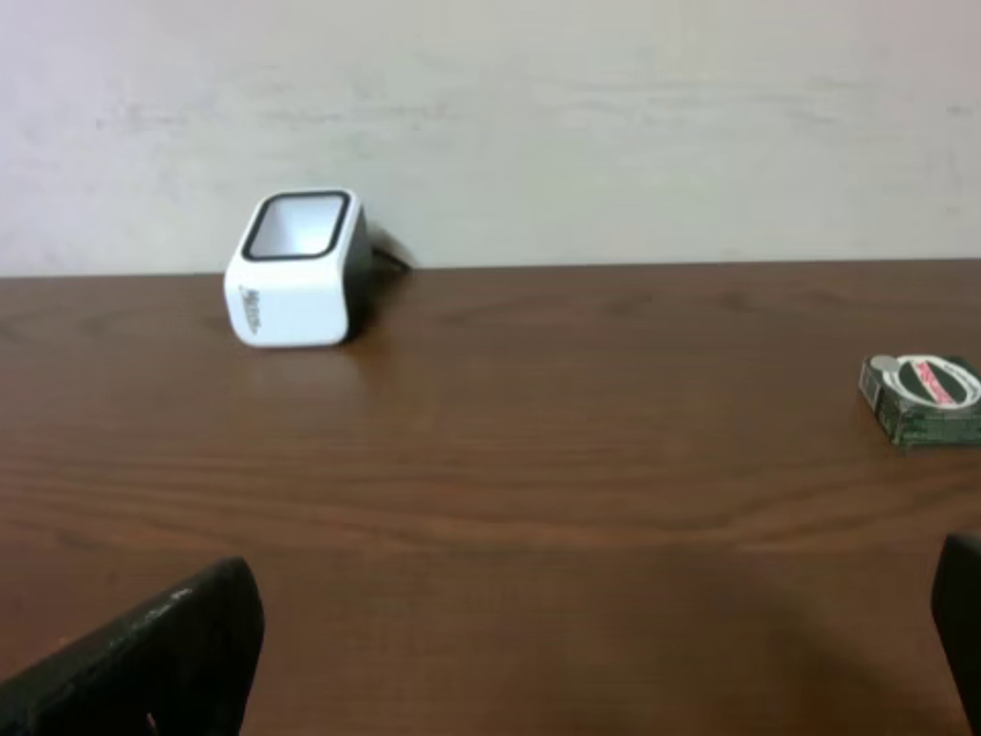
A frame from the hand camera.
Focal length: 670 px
Operator: how much further forward from the fingertips to the small dark green packet seen at 935,401
A rough figure will do. Reply in plain English.
Robot: That'd be 26 centimetres.
Operator: Give me the side offset to the small dark green packet seen at 935,401, measured from the fingertips. A rough figure will do. Reply in plain English.
Robot: About 20 centimetres right, I think.
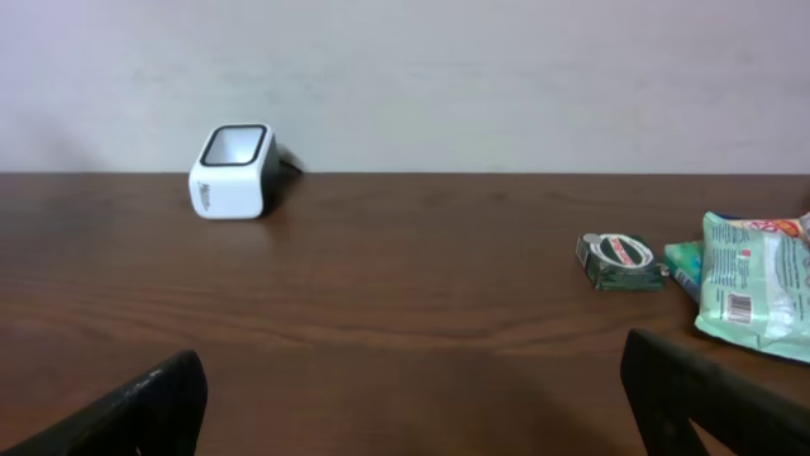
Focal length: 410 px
Operator: how much further forward from the fingertips to the green packet seen at 754,286
A rough figure will do. Reply in plain English.
Robot: That'd be 19 centimetres.
Operator: Give me the side offset to the green packet seen at 754,286, measured from the fingertips. A rough figure will do. Reply in plain English.
Robot: About 27 centimetres right, I think.
